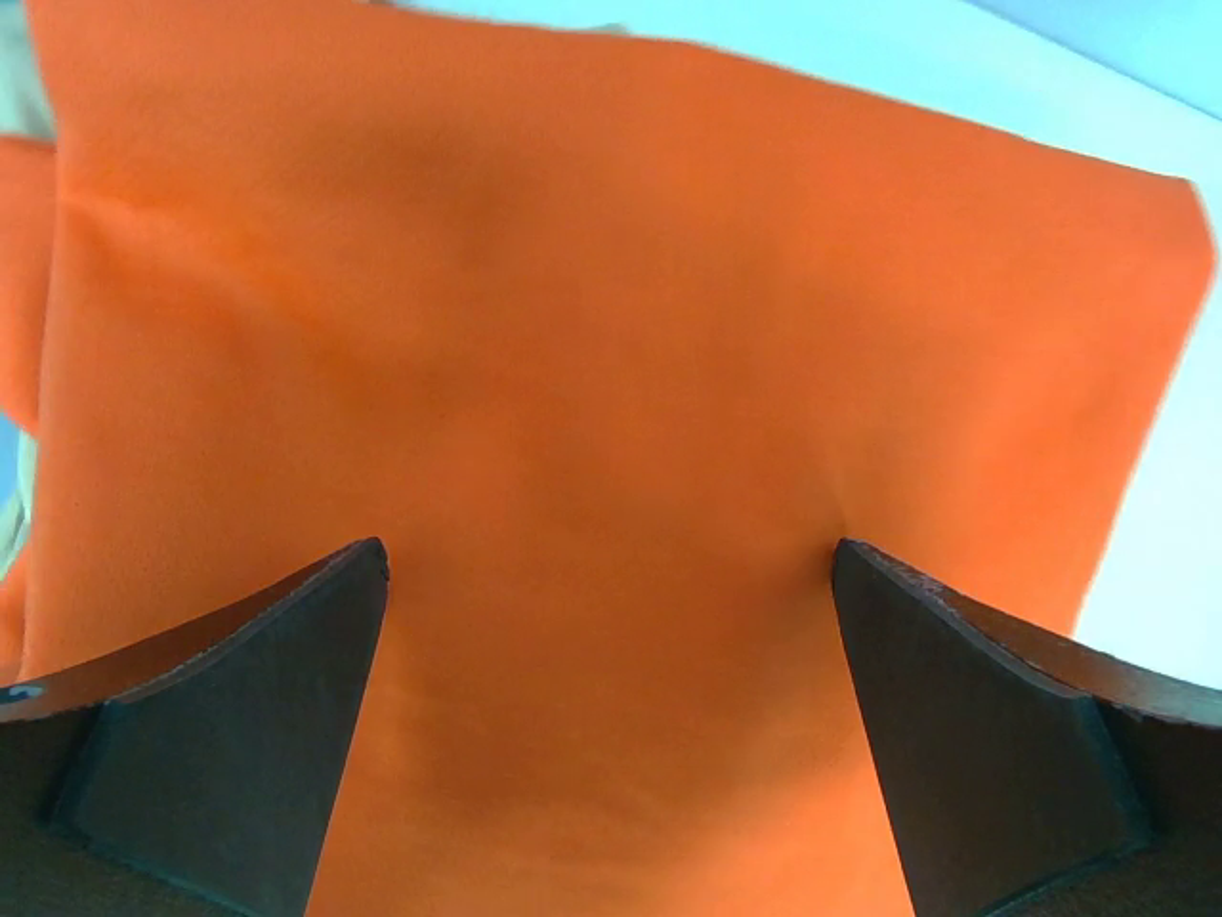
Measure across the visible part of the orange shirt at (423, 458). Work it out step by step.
True size ≈ 23.2 cm
Edge pixels: (39, 458), (1135, 458)
Size in the image = 1135 − 39 = 1096 px
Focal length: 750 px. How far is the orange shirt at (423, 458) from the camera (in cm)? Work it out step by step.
Depth = focal length × true size / size in the image = 750 × 23.2 / 1096 = 15.9 cm
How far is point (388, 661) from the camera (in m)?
0.161
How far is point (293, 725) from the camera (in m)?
0.107
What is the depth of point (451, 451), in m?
0.158
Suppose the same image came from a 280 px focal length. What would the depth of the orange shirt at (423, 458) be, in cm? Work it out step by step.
Depth = focal length × true size / size in the image = 280 × 23.2 / 1096 = 5.9 cm
